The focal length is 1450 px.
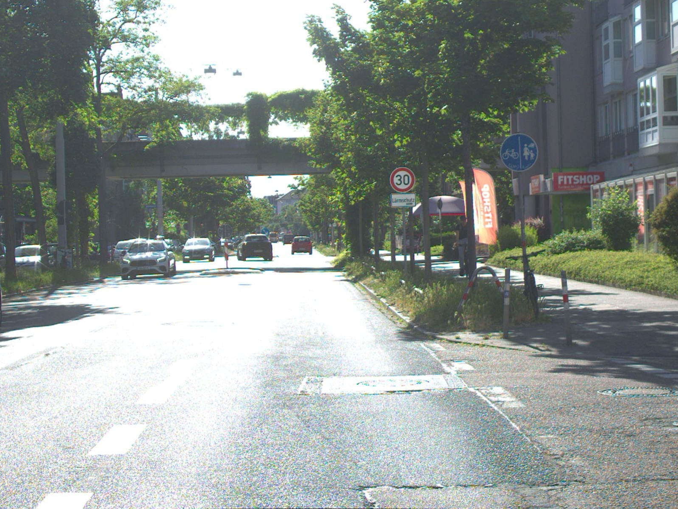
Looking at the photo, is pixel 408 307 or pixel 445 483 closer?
pixel 445 483

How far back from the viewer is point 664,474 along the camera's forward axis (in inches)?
351

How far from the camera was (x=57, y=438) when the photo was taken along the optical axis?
1055 centimetres

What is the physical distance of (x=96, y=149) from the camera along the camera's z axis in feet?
201

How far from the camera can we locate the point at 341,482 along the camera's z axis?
8.64 metres

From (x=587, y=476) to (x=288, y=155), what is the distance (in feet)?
207

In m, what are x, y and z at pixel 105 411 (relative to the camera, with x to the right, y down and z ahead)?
(-1.94, 1.29, 12.02)

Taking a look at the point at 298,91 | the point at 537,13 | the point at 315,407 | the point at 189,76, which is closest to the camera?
the point at 315,407

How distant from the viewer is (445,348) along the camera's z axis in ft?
62.2

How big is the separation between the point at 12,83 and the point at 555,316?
21.8 meters

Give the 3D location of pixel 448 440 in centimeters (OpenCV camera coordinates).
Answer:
(77, 130, 1027)

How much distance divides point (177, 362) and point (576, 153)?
46.8m

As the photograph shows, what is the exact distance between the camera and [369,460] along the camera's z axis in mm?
9492

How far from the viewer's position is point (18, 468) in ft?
30.8

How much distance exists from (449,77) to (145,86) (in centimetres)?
4337

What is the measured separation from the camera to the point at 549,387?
43.3 ft

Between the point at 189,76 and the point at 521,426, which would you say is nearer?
the point at 521,426

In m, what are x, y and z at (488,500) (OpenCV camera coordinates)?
(0.84, 1.37, 8.19)

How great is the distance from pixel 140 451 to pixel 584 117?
175 ft

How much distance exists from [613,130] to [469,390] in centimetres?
4961

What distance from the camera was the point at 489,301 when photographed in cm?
2260

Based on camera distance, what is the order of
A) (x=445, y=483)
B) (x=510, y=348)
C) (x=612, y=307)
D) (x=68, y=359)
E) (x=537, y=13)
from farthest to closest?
(x=612, y=307) > (x=537, y=13) > (x=510, y=348) > (x=68, y=359) > (x=445, y=483)

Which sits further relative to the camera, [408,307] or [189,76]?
[189,76]
